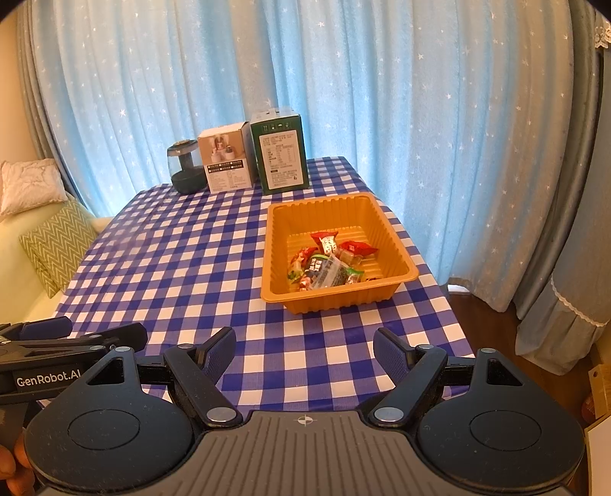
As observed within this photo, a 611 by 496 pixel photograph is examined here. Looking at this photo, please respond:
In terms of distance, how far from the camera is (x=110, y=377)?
0.07 metres

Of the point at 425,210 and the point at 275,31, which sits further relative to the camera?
the point at 425,210

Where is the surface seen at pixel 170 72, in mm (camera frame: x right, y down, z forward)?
(-529, -757, 849)

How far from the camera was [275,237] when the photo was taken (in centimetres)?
50.6

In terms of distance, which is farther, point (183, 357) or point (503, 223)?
point (503, 223)

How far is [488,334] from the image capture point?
3.815 ft

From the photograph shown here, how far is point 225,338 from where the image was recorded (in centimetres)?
11.6

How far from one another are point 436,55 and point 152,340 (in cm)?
108.2

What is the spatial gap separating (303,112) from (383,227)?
26.98 inches

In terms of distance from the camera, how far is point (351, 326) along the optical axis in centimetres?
39.7

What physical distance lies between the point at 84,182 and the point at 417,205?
176.8 centimetres

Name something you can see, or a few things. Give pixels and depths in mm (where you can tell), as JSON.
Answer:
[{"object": "green box", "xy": [281, 151], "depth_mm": 690}, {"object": "white box", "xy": [227, 160], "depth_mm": 770}, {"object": "orange plastic tray", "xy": [397, 244], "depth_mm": 427}, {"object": "dark glass jar", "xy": [186, 172]}]

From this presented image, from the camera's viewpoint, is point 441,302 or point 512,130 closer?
point 441,302

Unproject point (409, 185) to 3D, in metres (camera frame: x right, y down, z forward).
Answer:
(0.403, -0.304, 1.023)

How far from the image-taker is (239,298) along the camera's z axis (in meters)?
0.47

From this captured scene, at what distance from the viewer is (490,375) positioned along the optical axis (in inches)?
2.90

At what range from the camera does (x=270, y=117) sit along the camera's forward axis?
2.216ft

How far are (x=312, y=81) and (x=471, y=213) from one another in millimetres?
830
